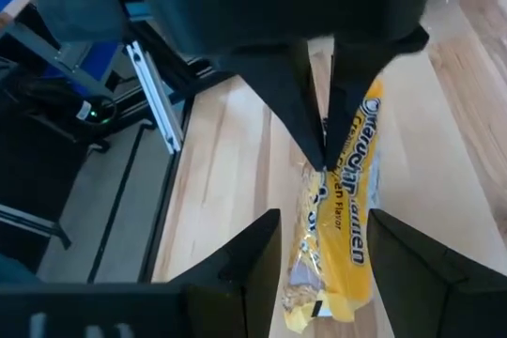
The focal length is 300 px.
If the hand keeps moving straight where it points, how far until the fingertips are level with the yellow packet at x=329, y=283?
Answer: About 1.7 centimetres
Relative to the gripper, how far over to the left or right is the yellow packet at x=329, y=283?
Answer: 0.5 centimetres to the right
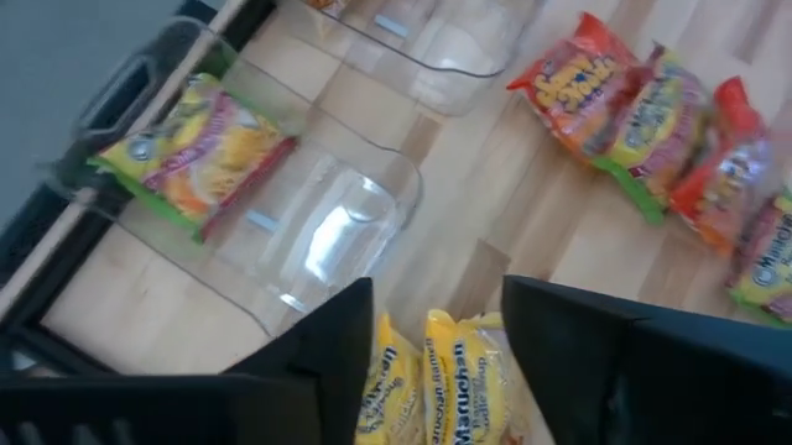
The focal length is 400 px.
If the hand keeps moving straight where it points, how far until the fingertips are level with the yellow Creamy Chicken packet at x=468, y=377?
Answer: About 16.5 centimetres
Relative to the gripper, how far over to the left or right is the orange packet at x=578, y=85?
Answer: 16.9 centimetres to the right
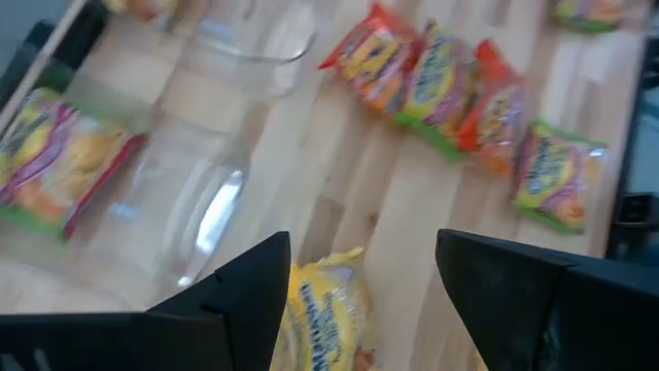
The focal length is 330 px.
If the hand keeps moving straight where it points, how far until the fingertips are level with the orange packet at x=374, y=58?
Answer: About 35.3 centimetres
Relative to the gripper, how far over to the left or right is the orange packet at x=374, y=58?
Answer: 4.1 centimetres to the right
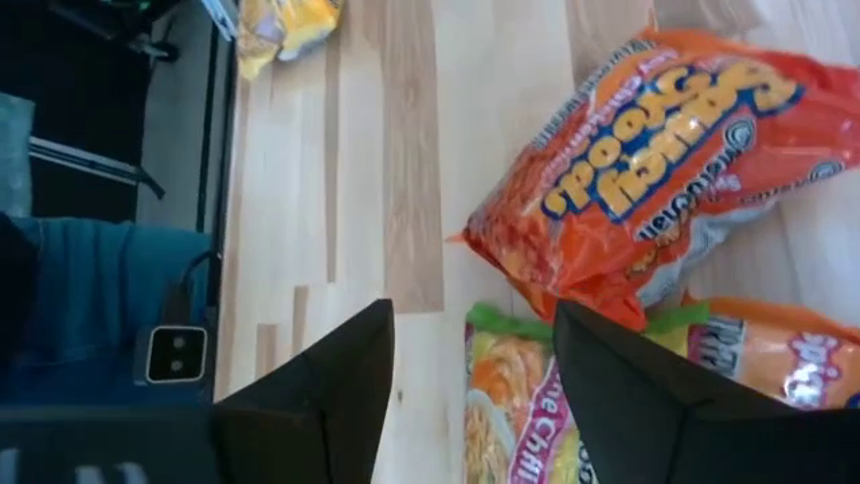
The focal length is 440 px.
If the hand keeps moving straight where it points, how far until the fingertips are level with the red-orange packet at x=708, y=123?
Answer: About 5.1 centimetres
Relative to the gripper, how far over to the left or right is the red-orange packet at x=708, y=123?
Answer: 7.9 centimetres to the right
